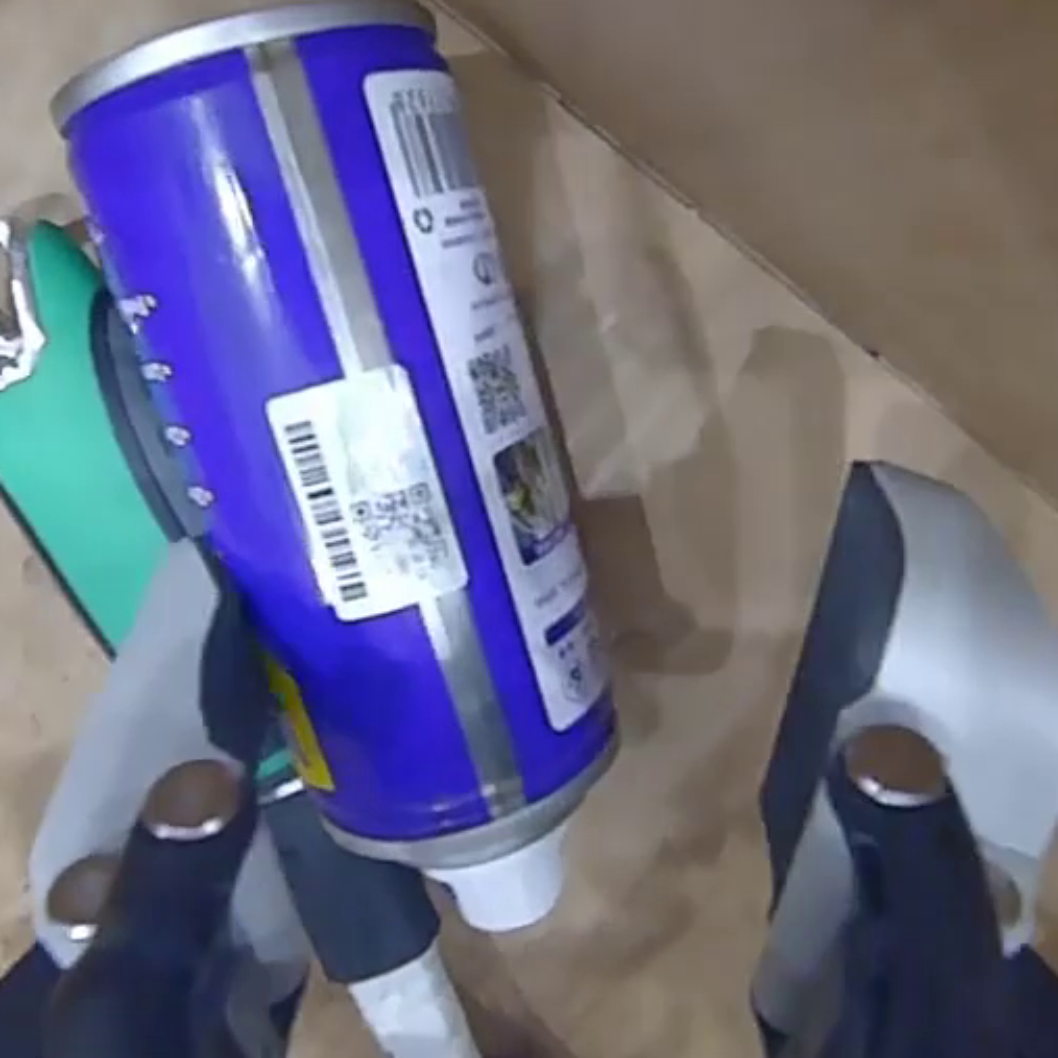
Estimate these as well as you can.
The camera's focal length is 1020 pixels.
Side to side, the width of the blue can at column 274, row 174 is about 4.2 cm.
